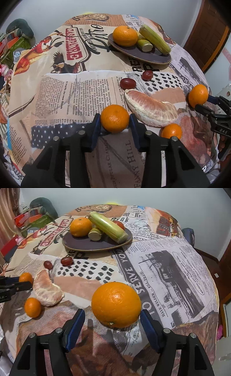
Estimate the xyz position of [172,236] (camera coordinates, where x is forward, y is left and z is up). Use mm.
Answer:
(275, -197, 160)

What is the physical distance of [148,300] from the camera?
0.15 meters

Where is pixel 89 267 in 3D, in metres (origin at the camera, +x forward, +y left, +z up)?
(0.188, 0.050, 0.028)

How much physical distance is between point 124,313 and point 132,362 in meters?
0.08

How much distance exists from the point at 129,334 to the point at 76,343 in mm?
76

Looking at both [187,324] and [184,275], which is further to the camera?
[184,275]

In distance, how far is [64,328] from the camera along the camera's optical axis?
73 mm

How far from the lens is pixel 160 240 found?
0.25 metres

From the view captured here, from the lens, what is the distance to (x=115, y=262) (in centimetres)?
19.9

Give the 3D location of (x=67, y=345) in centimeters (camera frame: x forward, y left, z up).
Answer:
(5.8, 3.7, -4.9)

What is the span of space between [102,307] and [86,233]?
22.3 cm

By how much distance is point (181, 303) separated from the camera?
0.14 m

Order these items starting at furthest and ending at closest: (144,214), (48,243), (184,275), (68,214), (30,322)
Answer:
1. (68,214)
2. (144,214)
3. (48,243)
4. (184,275)
5. (30,322)

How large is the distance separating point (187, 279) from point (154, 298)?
0.10m

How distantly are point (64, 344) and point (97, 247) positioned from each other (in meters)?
0.20

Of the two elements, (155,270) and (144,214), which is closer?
(155,270)

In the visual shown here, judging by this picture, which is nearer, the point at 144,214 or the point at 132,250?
the point at 132,250

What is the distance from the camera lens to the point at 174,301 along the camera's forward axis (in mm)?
149

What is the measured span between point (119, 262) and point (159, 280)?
8.9 cm

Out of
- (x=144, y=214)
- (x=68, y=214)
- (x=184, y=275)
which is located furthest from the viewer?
(x=68, y=214)

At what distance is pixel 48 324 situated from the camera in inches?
4.62

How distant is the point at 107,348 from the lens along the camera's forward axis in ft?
0.36

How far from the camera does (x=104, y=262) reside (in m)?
0.20
